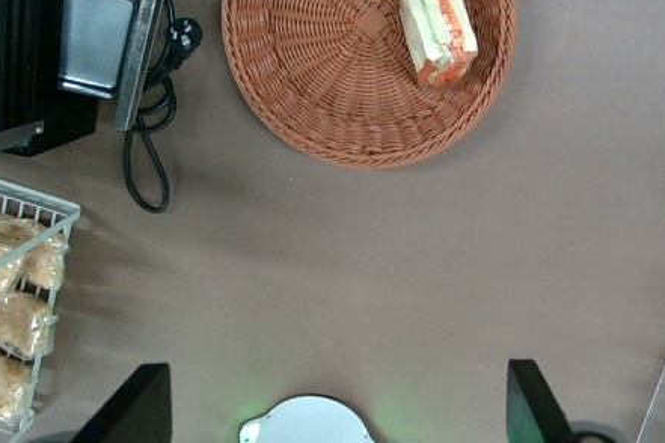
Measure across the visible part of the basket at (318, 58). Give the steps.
Real size ≈ 29.7 cm
Edges: (222, 18), (514, 18)
Apparent size = 514 - 222 = 292 px
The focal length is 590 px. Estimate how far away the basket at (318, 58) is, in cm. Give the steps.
Distance from the camera = focal length × real size / apparent size = 590 × 29.7 / 292 = 60.0 cm
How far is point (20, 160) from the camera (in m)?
0.68
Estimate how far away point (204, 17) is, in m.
0.64
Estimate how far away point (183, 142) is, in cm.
67.3
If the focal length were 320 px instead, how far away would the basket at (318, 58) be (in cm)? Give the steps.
Distance from the camera = focal length × real size / apparent size = 320 × 29.7 / 292 = 32.5 cm
